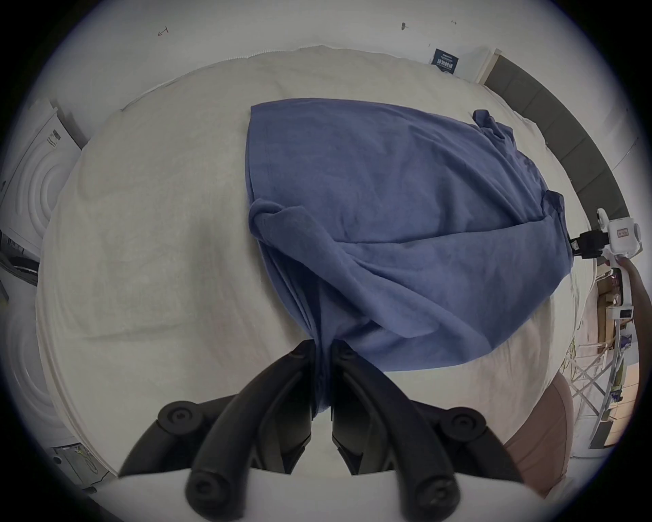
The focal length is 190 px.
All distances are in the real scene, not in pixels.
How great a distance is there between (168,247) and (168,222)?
0.030 m

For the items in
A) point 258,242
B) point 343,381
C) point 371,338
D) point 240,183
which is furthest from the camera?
point 240,183

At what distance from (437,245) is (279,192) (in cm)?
14.8

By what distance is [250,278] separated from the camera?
141 mm

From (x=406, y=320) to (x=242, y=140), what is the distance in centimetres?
25.3

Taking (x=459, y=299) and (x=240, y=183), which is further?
(x=240, y=183)

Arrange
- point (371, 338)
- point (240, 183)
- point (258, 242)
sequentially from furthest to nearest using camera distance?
point (240, 183), point (258, 242), point (371, 338)

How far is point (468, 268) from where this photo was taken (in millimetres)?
154

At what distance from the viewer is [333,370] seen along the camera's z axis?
0.270 ft

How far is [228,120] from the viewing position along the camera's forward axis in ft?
0.660

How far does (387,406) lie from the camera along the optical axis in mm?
52

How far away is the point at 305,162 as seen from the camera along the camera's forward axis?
0.171 m

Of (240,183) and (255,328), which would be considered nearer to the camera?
(255,328)

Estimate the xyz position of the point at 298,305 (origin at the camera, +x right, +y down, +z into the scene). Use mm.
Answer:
(-19, 30, 129)

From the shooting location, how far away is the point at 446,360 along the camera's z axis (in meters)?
0.130

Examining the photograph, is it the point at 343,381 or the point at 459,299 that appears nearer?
the point at 343,381

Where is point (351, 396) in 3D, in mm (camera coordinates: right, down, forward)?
(10, 55, 66)

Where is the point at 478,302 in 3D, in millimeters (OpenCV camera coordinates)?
(148, 39, 146)

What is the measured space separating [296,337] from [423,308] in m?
0.098

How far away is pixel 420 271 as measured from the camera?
0.146m

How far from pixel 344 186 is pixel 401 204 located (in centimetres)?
5.6

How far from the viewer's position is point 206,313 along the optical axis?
130 millimetres

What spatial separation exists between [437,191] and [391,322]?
150 millimetres
